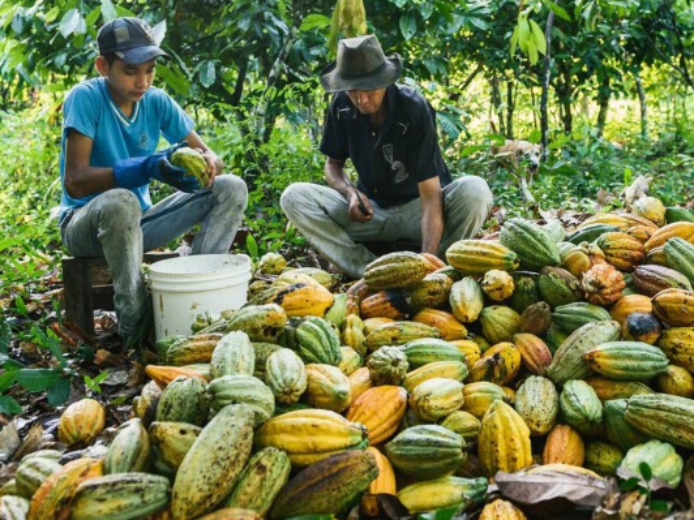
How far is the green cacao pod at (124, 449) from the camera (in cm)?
159.7
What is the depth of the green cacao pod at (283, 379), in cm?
180.9
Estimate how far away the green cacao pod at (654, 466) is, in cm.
164.1
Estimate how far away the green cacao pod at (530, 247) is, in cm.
236.9
